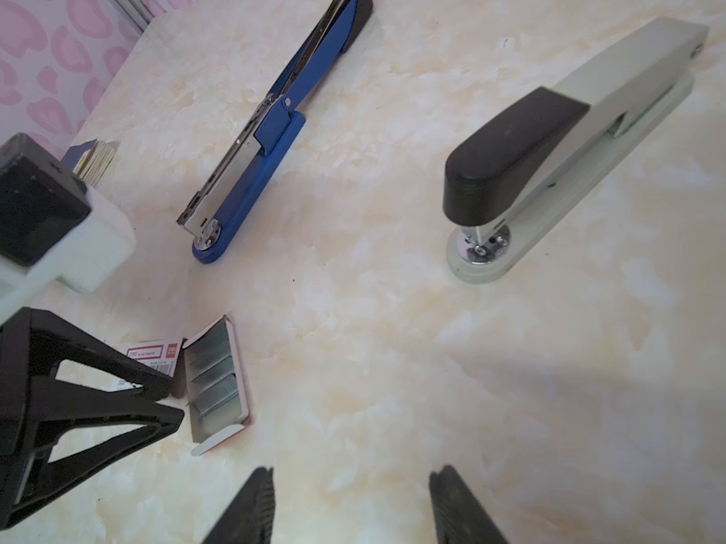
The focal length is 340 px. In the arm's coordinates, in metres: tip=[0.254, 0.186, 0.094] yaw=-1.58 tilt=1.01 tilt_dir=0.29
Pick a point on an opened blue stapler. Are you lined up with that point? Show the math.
Opened blue stapler: pixel (281, 138)
Going straight down, the gripper lands at: (423, 482)
Error right in the picture ≈ -0.096 m
Error up in the picture ≈ 0.254 m
Picture right, in the arm's axes = (cos(yaw), sin(yaw)) = (cos(-1.58), sin(-1.58)) = (-0.009, -1.000)
Picture up, in the arm's axes = (-sin(yaw), cos(yaw)) = (1.000, -0.009)
Move = error right × picture right + error up × picture up = -0.096 × (-0.009, -1.000) + 0.254 × (1.000, -0.009) = (0.255, 0.094) m
Goal = tip + move = (0.254, 0.186) + (0.255, 0.094) = (0.509, 0.280) m
Length of the move = √(0.255² + 0.094²) = 0.272 m
Lined up (within 0.02 m)? 0.272 ≥ 0.02, so no
